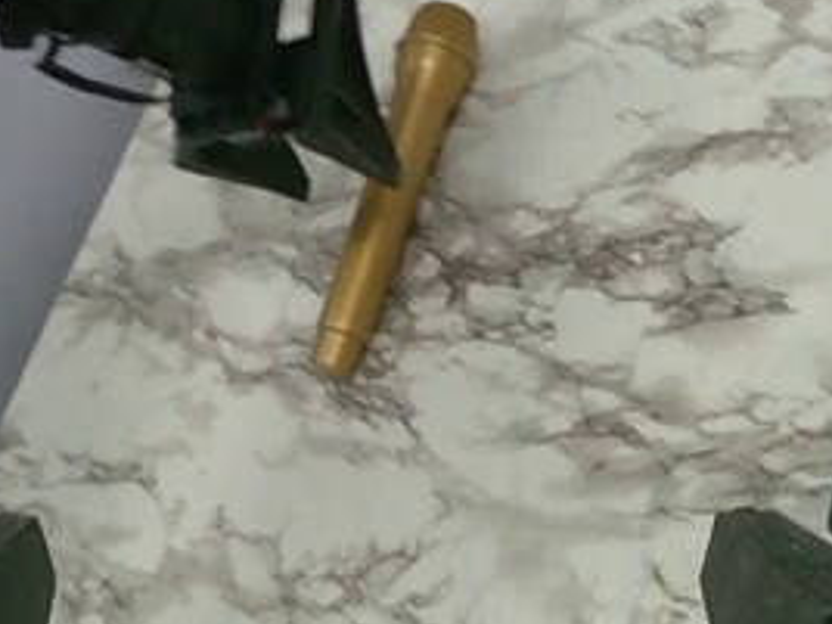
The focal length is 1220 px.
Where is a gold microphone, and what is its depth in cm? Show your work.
Position in the image: (439, 41)
Opposite edges: (330, 377), (453, 9)
Span in the image = √((453 - 330)² + (377 - 9)²) = 388 px
Actual span ≈ 23.0 cm
Distance from the camera = focal length · actual span / span in the image = 1220 · 23.0 / 388 = 72.3 cm
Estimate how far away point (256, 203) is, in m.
0.81
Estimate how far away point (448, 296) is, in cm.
67.7
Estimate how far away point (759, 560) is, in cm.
12.9
